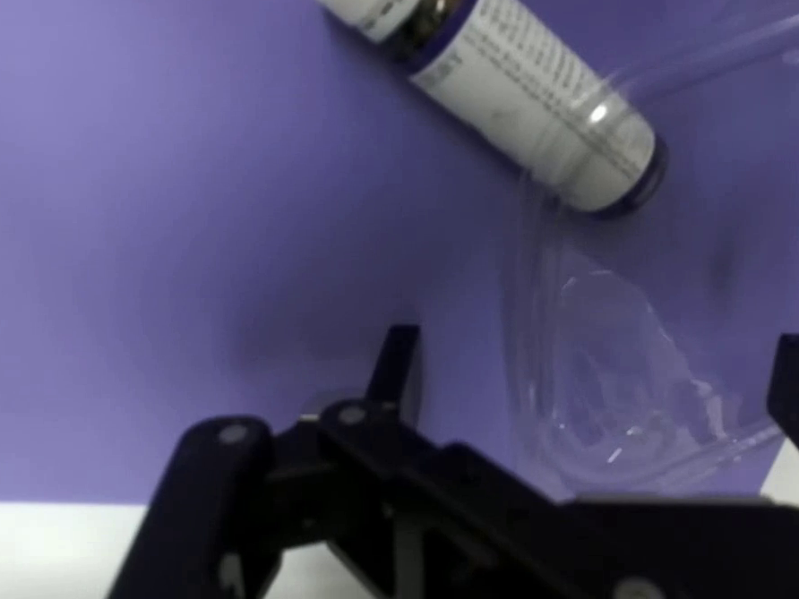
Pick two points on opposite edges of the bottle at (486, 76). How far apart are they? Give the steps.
Real span ≈ 2.4 cm
Opposite edges: (454, 114), (537, 18)
Span in the image = √((537 − 454)² + (114 − 18)²) = 127 px
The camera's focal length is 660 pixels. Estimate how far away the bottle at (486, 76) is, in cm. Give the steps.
Distance from the camera = focal length × real span ÷ span in the image = 660 × 2.4 ÷ 127 = 12.5 cm
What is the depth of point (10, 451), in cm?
13.1
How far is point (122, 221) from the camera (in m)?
0.124
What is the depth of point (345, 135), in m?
0.136
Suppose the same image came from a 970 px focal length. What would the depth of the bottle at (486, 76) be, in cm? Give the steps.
Distance from the camera = focal length × real span ÷ span in the image = 970 × 2.4 ÷ 127 = 18.3 cm
